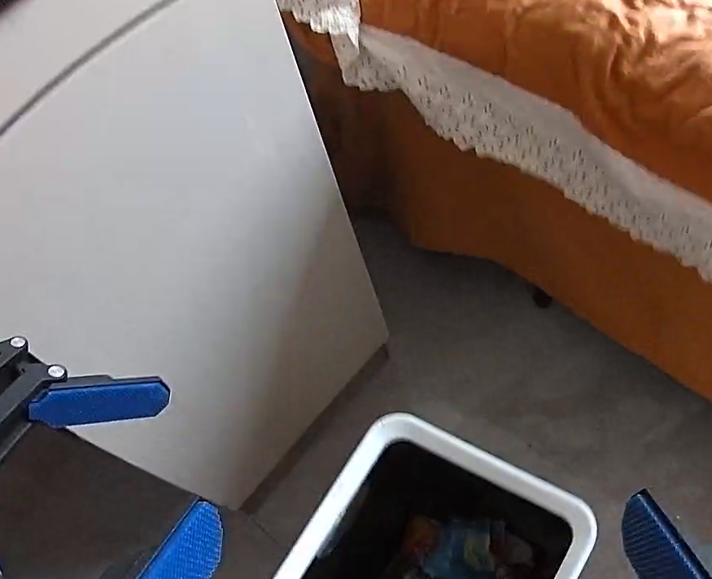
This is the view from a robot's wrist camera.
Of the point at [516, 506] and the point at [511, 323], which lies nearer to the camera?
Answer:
The point at [516, 506]
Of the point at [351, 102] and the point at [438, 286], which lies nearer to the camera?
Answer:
The point at [351, 102]
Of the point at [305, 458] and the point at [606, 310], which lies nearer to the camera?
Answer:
The point at [606, 310]
